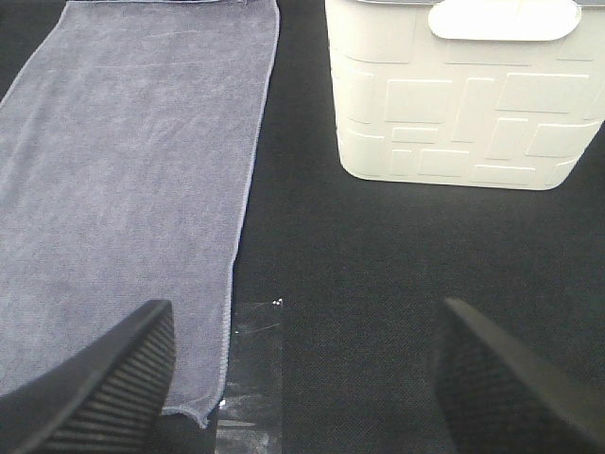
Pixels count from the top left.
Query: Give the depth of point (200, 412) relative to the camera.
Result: 12.9 in
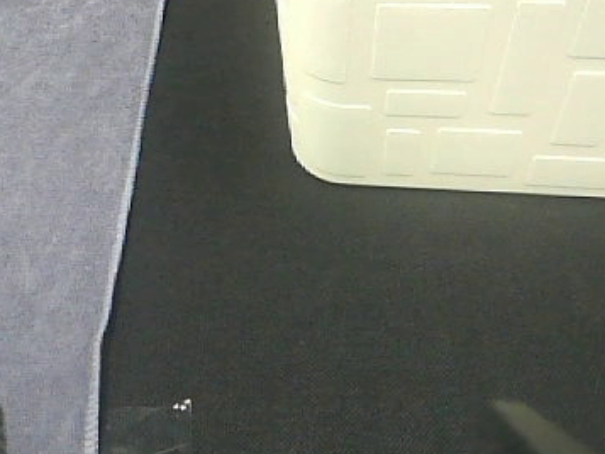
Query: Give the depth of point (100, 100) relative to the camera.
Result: 19.9 in
